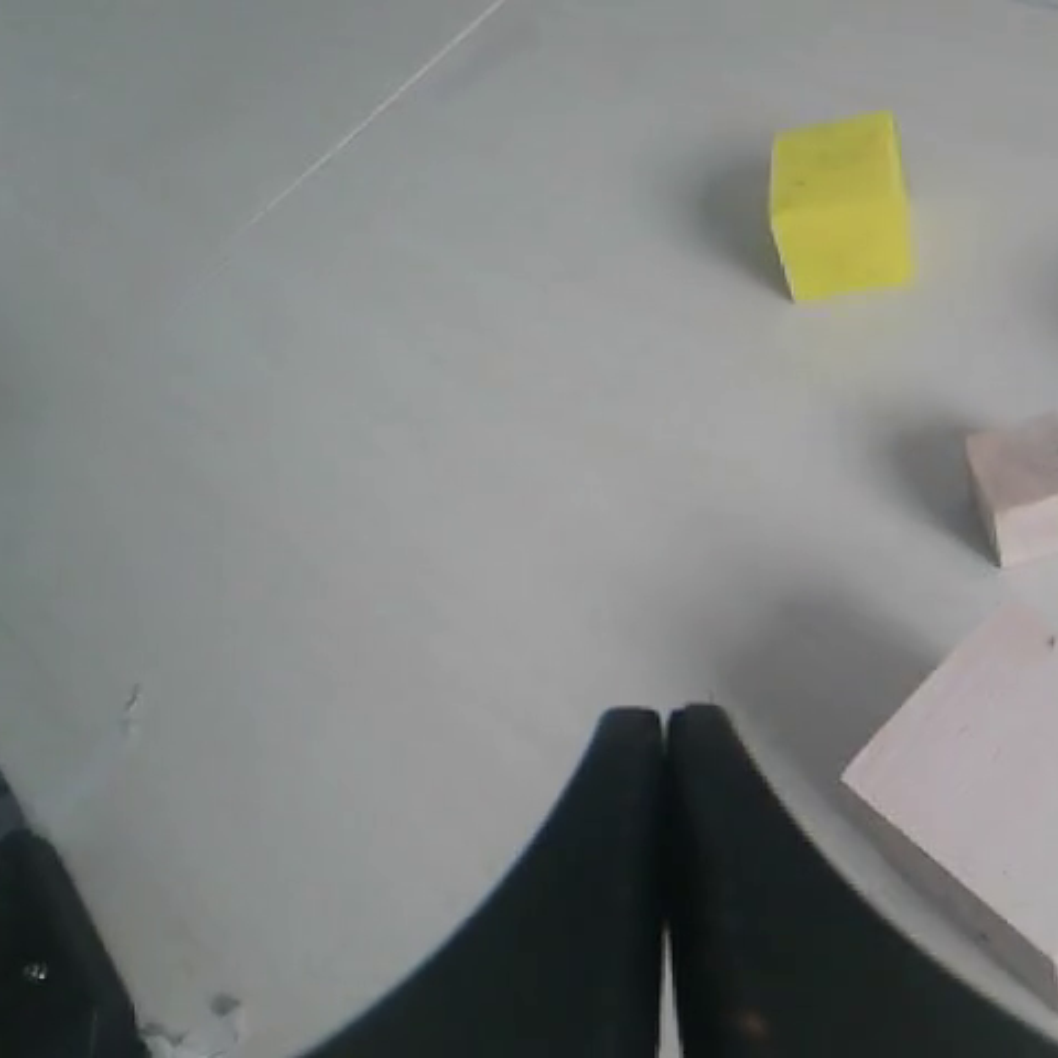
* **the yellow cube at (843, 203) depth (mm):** 522
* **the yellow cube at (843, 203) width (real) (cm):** 7
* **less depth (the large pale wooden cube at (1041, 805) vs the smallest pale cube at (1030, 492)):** large pale wooden cube
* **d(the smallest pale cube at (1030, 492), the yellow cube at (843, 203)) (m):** 0.18
